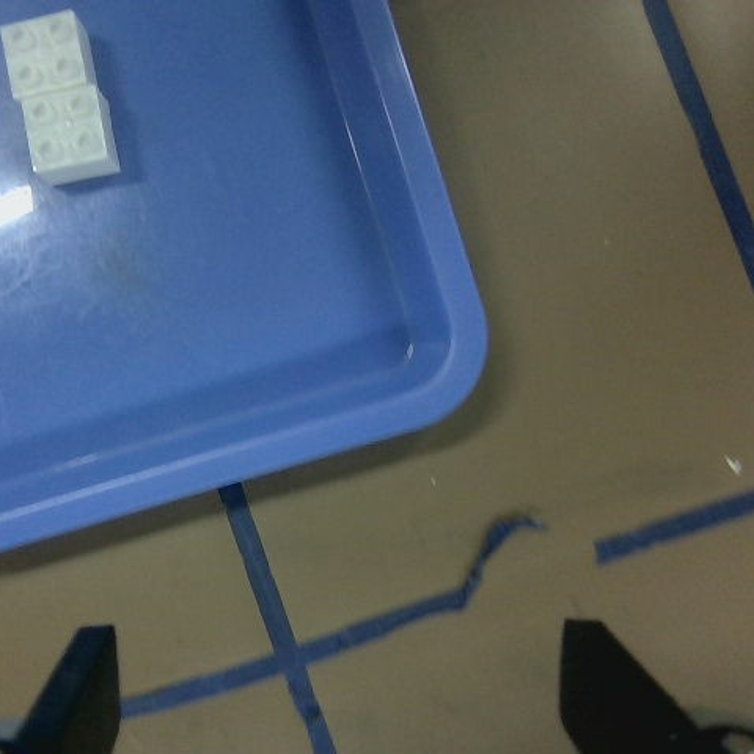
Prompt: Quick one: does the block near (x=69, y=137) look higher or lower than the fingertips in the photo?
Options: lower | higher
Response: higher

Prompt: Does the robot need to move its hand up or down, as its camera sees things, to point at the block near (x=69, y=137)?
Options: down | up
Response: up

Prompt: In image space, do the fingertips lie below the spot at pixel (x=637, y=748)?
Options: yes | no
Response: no

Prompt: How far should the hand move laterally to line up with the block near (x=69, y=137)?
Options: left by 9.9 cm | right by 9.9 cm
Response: left by 9.9 cm

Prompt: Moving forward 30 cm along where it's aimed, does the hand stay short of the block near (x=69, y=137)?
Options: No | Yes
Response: No

